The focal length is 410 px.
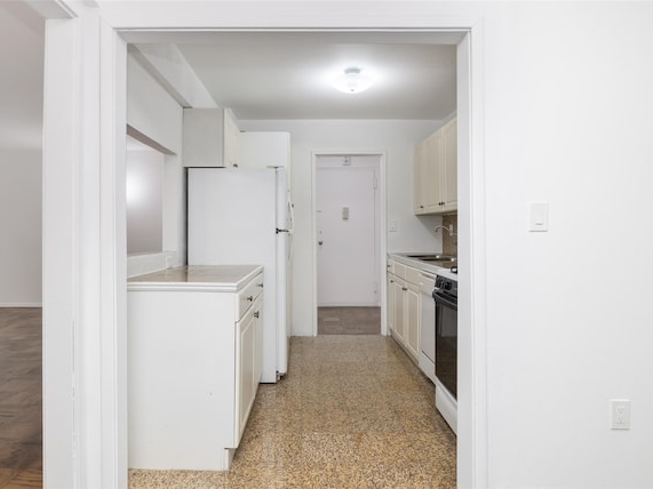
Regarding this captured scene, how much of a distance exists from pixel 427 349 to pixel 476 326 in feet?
4.73

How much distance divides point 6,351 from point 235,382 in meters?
3.09

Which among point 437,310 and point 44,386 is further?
point 437,310

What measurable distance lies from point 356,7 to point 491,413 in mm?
1591

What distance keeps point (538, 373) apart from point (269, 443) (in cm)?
134

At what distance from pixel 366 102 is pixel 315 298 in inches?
81.2

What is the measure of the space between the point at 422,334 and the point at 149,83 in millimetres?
2456

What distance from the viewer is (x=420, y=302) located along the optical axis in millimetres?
3115

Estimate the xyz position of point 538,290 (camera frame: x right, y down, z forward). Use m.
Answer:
(0.79, 0.17, 1.55)

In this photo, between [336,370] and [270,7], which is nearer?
[270,7]

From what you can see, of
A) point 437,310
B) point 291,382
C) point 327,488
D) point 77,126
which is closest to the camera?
point 77,126

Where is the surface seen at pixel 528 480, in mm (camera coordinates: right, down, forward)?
(762, 891, 1557)

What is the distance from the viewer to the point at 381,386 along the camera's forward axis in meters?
2.90

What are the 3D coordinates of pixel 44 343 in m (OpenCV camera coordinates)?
(-1.01, 0.35, 1.42)

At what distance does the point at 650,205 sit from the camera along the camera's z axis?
155 cm

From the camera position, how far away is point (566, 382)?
61.5 inches

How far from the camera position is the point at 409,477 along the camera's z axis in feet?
6.00

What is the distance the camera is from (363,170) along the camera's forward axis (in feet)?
20.3

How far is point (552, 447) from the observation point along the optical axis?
156 centimetres

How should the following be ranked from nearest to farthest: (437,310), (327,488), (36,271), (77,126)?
(77,126) → (327,488) → (437,310) → (36,271)

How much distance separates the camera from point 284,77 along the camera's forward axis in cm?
312

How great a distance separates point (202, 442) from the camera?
1855mm

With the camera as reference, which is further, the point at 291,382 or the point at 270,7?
the point at 291,382
